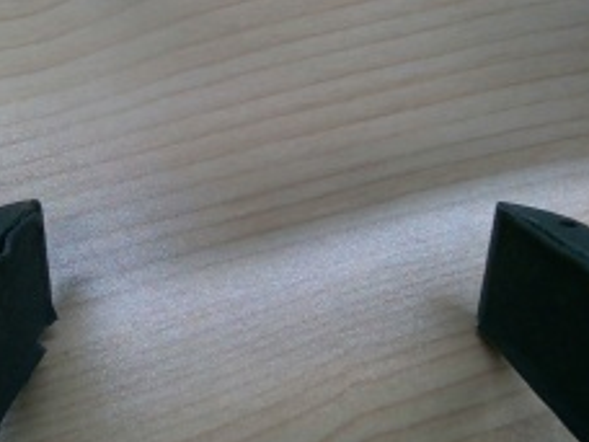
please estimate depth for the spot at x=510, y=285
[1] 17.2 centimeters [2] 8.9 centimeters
[2]
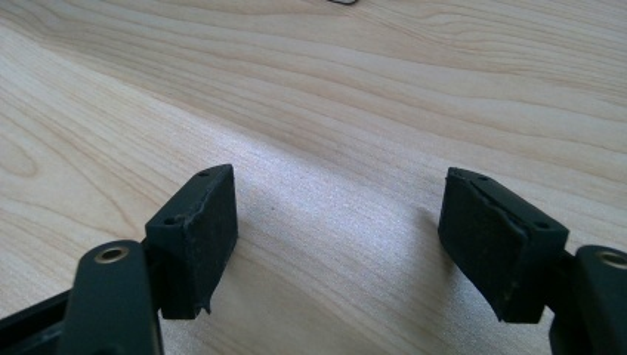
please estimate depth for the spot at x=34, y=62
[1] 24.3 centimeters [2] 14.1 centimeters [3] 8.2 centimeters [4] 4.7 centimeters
[2]
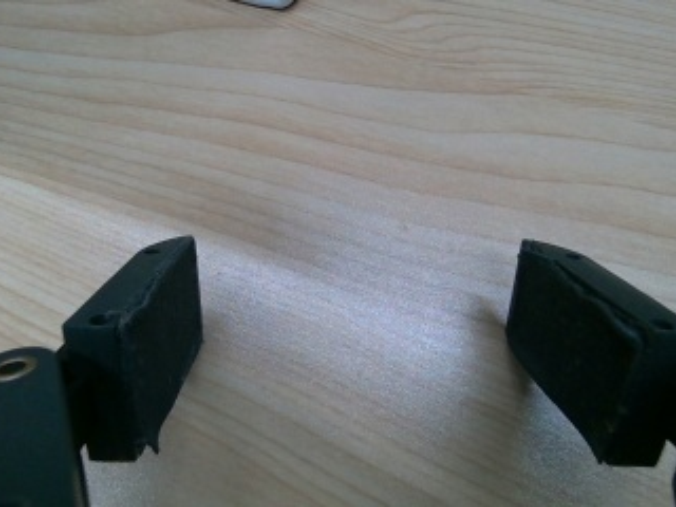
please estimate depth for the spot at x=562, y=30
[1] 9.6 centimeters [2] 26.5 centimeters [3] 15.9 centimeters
[3]
